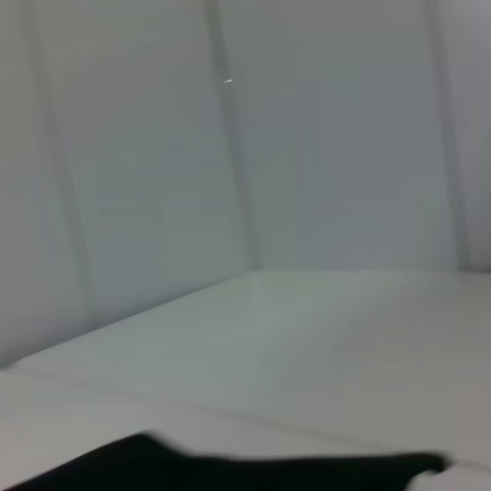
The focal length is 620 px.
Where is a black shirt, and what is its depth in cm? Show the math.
Pixel: (226, 472)
Opposite edges: (65, 462), (451, 462)
Span in pixels = 451 − 65 = 386 px
Physical span ≈ 28.7 cm
Depth = focal length × physical span ÷ span in pixels = 620 × 28.7 ÷ 386 = 46.1 cm
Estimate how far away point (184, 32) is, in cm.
109.9
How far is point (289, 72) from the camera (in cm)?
110.7
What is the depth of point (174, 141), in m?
1.090
